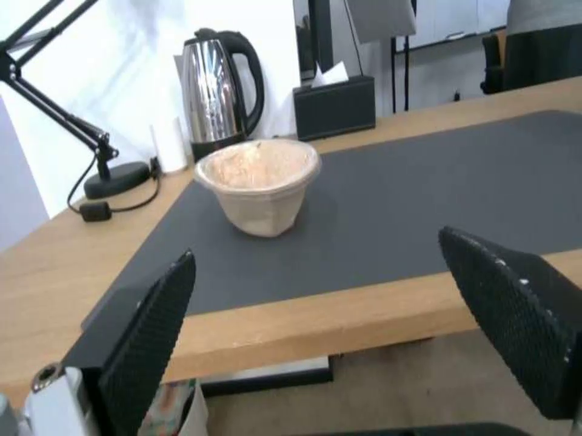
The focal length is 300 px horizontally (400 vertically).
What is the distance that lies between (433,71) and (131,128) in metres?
2.642

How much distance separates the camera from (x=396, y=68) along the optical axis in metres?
2.611

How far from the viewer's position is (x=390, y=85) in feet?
8.716

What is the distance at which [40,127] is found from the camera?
0.914m

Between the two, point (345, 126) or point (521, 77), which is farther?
point (521, 77)

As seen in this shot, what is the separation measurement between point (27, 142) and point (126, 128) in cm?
33.3

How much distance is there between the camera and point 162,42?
82.6 centimetres

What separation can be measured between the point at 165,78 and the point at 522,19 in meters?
1.229

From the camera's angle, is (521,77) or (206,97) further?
(521,77)

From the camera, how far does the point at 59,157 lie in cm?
94.5

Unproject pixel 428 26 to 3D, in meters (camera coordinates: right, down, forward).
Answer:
(1.159, -1.242, 2.476)

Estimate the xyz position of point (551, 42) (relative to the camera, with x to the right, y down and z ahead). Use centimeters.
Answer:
(88.9, -46.5, 100.5)

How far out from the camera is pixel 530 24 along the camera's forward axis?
1.024 meters

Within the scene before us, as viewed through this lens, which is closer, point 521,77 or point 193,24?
point 193,24

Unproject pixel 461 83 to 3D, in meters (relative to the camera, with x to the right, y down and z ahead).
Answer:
(1.569, -0.966, 2.709)

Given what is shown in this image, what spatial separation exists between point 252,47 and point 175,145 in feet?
1.053

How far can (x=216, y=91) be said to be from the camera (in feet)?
2.406

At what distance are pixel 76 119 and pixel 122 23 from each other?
24.0 cm

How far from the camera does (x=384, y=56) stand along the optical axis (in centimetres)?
256.5

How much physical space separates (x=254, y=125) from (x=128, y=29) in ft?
1.350

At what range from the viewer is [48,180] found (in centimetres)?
96.0
